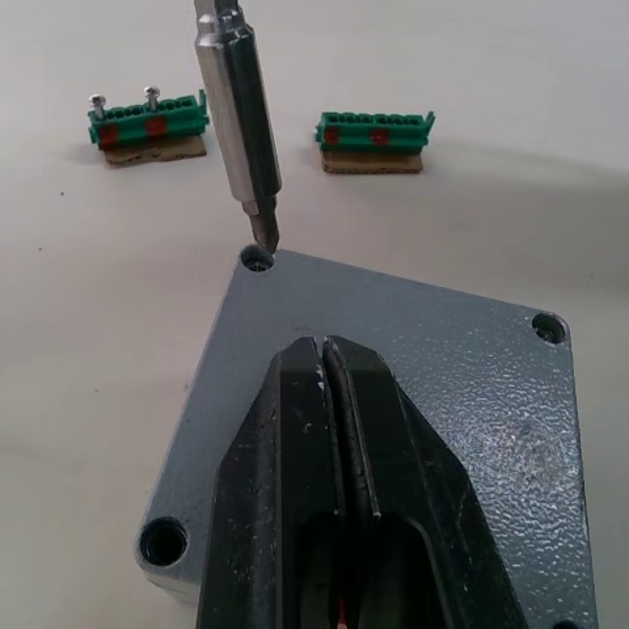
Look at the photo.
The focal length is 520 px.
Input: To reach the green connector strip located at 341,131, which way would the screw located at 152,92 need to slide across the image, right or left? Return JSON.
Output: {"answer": "right"}
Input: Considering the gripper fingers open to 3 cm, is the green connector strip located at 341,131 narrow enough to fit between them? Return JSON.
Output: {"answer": true}
